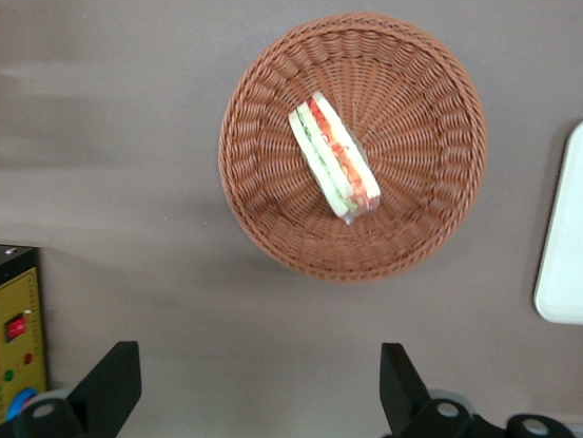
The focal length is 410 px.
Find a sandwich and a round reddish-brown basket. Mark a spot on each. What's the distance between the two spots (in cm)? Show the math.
Sandwich: at (334, 156), depth ~ 41.3 cm
Round reddish-brown basket: at (259, 224), depth ~ 48.1 cm
Offset across the image ~ 10.7 cm
Depth offset = 48.1 - 41.3 = 6.8 cm
Total distance = sqrt(offset across the image**2 + depth offset**2) = sqrt(10.7**2 + 6.8**2) = 12.7 cm
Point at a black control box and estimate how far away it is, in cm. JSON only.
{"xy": [1, 339], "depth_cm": 47.6}
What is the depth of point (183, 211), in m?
0.527
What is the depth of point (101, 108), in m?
0.499
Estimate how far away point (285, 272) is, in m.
0.544
